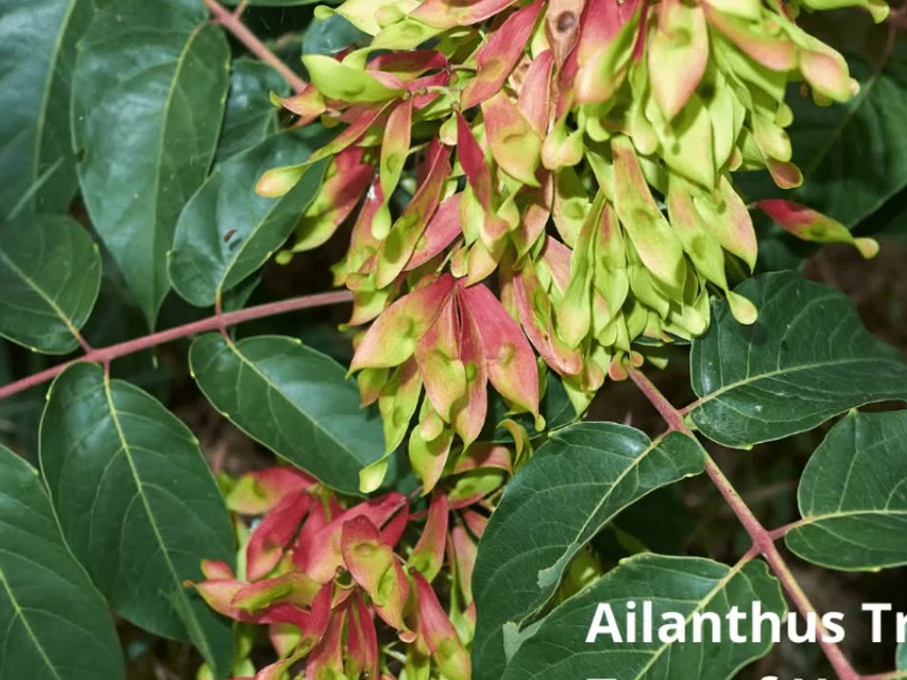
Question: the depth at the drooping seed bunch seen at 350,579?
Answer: About 0.470 m.

